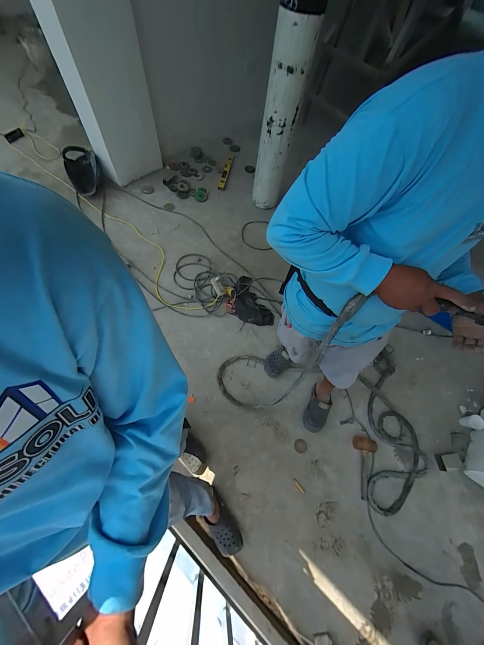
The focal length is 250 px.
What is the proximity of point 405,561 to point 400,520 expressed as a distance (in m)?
0.155

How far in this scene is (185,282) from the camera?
5.476 ft

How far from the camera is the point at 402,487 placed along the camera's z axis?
1.233m

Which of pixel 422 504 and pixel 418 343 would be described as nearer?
pixel 422 504

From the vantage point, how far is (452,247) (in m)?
0.503

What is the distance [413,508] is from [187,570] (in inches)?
42.70

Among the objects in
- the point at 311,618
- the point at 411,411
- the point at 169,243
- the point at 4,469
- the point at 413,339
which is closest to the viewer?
the point at 4,469

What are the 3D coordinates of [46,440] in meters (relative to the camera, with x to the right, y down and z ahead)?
(-0.149, 0.090, 0.188)

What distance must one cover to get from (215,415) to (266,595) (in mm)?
745

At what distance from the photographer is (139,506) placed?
31.2 cm

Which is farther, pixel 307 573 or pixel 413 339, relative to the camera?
pixel 413 339

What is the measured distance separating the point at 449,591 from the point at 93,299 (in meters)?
1.835

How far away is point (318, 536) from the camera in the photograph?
113.2 cm

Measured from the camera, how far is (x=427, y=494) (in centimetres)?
123.1

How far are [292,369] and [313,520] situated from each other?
0.709 meters

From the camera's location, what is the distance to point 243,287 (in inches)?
63.23

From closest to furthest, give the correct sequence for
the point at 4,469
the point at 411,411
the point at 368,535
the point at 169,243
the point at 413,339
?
the point at 4,469
the point at 368,535
the point at 411,411
the point at 413,339
the point at 169,243

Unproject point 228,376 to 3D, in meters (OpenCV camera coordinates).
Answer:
(-0.077, 0.312, 1.423)

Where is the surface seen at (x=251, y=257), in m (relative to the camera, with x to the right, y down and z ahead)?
(0.072, -0.480, 1.807)

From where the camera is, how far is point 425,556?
112.9 centimetres

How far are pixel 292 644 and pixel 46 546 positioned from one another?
4.104 feet

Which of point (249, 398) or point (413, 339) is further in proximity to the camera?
point (413, 339)

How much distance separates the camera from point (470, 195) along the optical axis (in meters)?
0.423
